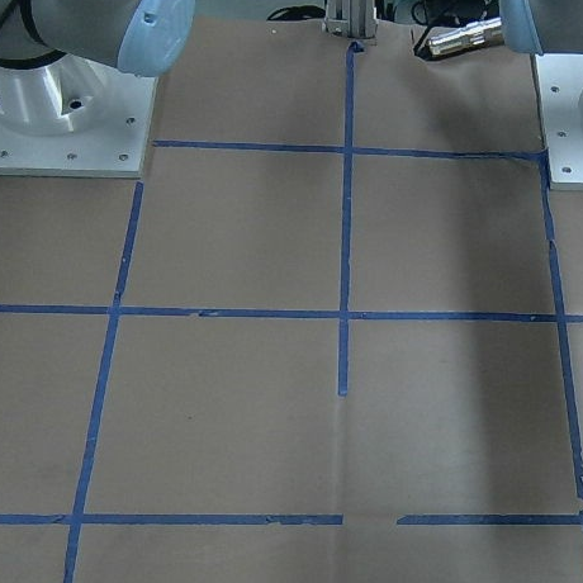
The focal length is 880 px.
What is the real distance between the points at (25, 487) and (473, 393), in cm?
45.5
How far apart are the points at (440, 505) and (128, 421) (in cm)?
32.8
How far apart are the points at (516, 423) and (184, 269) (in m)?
0.410
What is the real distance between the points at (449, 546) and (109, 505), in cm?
32.9
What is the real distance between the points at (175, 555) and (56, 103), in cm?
57.7
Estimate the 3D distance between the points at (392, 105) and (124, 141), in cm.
33.5
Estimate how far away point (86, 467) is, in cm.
86.9
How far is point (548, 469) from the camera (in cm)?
89.1
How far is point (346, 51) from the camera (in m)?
1.170
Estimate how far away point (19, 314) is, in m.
0.949
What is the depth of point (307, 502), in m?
0.863
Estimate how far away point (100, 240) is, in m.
1.006
